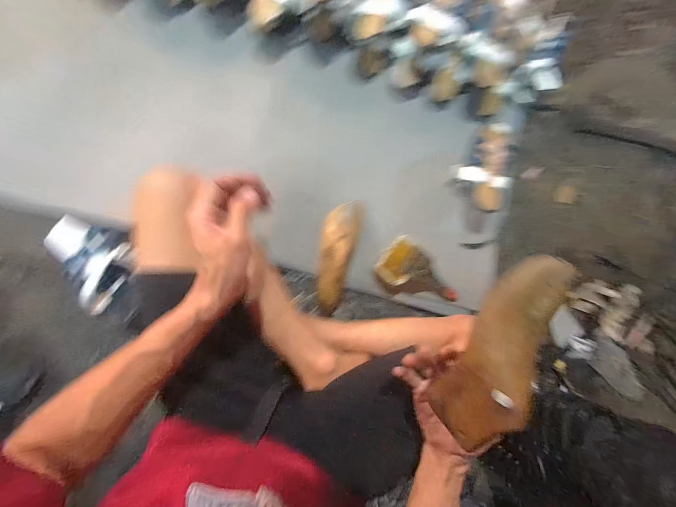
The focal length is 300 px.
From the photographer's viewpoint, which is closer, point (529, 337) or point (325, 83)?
point (529, 337)

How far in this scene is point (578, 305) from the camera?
737 millimetres

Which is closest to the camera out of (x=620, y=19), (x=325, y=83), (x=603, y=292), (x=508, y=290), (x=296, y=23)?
(x=508, y=290)

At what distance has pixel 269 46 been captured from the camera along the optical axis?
2.046 feet

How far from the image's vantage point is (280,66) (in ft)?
2.127

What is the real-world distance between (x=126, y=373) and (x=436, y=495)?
16.06 inches

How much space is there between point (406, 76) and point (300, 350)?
644mm

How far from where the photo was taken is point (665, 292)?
796 mm

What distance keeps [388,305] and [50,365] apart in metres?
0.663

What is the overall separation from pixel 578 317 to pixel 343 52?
84.9cm

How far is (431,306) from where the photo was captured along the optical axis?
63.7 centimetres

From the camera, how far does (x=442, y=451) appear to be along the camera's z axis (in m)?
0.403

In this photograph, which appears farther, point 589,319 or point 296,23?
point 589,319

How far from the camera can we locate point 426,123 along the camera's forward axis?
0.755m

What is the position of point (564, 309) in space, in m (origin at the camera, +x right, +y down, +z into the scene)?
(0.580, 0.143, 0.754)

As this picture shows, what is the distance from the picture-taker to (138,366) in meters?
0.310

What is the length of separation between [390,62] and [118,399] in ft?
2.518

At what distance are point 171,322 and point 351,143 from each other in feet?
2.035

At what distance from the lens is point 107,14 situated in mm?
637

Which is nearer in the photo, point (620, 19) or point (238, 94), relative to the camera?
point (238, 94)

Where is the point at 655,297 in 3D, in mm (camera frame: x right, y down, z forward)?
(899, 124, 835)

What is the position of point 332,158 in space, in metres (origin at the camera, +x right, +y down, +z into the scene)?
(-0.013, -0.249, 0.779)

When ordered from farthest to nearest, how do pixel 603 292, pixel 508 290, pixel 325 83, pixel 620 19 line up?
pixel 620 19
pixel 603 292
pixel 325 83
pixel 508 290
